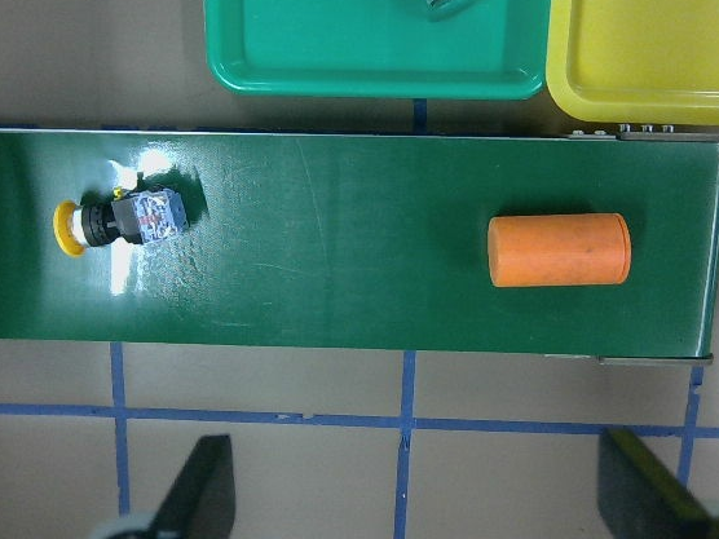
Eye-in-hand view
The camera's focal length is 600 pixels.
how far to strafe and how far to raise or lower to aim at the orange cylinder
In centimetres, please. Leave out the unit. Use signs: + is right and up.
[12.0, 2.0]

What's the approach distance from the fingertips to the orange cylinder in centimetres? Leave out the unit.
22.6

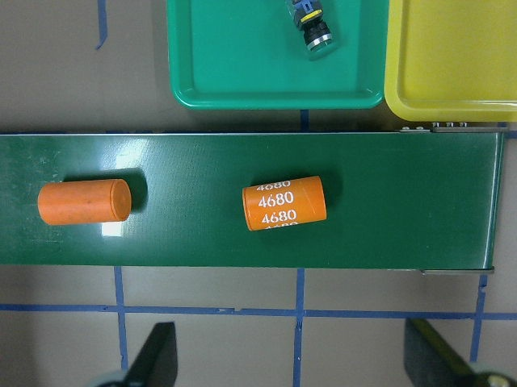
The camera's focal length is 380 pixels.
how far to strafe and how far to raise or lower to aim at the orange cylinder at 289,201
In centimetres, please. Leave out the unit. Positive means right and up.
[1.7, 2.5]

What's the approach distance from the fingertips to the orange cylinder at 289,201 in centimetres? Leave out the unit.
22.3

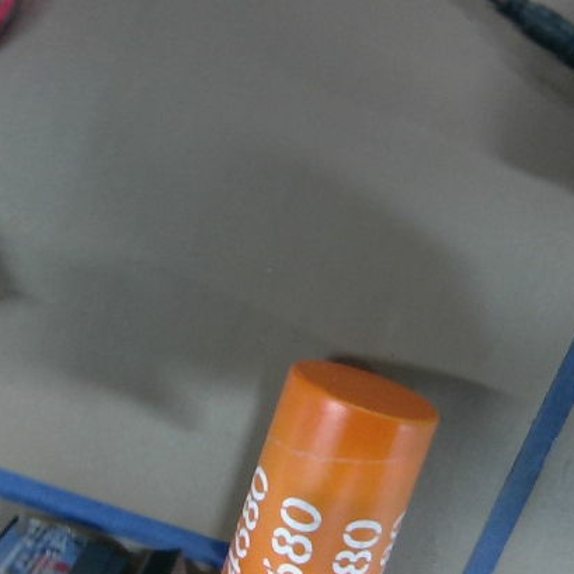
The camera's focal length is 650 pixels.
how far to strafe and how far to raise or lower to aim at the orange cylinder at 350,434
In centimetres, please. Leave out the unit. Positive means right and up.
[-0.7, 2.6]

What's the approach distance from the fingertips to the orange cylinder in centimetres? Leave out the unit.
2.2

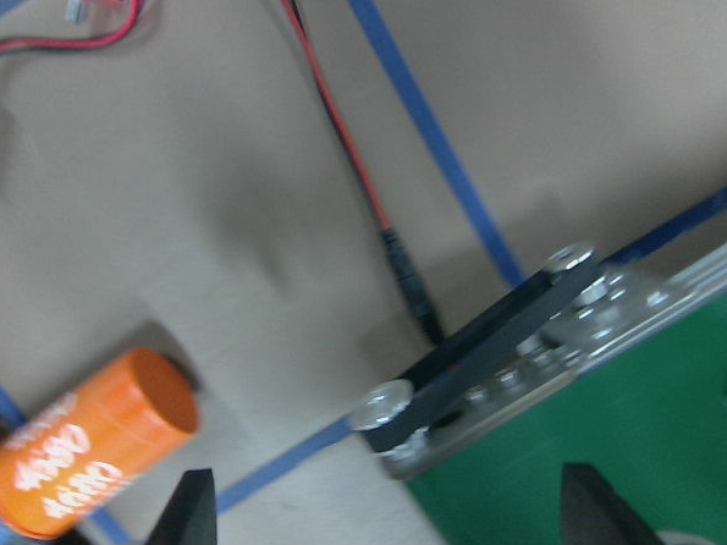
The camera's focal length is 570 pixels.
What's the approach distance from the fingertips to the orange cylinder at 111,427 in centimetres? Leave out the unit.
6.9

